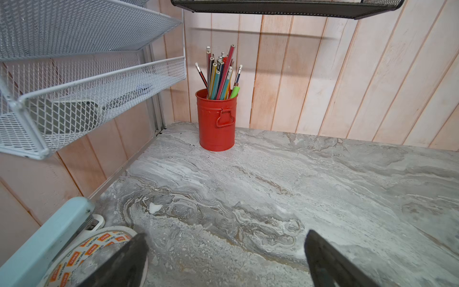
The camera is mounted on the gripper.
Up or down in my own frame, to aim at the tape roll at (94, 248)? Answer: down
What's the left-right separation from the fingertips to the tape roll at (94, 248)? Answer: left 16.1cm
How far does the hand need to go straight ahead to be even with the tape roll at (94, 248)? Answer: 5.8cm
